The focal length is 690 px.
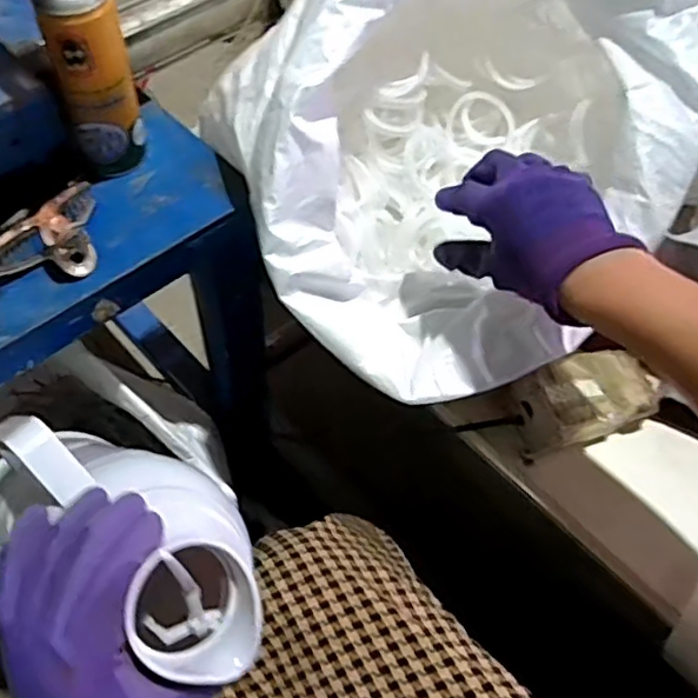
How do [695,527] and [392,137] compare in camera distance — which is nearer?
[695,527]

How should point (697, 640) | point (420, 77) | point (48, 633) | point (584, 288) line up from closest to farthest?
point (48, 633) < point (584, 288) < point (697, 640) < point (420, 77)

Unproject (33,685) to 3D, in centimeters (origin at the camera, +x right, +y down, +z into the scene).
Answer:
(-15.7, 16.8, 31.7)

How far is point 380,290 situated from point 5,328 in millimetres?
316

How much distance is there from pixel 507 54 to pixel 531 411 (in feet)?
1.031

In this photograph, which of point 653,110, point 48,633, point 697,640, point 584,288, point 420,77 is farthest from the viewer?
point 420,77

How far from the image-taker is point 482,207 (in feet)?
1.659

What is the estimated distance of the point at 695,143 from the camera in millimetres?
553

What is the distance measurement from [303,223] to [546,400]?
0.231 metres

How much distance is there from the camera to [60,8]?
0.526 m

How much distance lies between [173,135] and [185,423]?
0.341 meters

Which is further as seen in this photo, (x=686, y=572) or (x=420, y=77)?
(x=420, y=77)

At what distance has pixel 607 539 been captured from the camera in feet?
1.780

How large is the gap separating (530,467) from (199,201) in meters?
0.365

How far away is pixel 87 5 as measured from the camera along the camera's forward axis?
0.534 meters

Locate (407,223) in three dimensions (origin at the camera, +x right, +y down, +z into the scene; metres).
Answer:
(0.049, -0.112, 0.649)

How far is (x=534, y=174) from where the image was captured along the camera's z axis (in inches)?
19.70

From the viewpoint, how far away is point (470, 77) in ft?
2.145

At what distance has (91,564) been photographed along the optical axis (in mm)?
330

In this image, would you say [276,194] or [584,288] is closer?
[584,288]

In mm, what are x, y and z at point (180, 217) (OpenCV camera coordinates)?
(-154, -118, 616)

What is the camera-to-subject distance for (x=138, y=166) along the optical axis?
2.121 feet

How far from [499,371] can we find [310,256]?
0.568ft
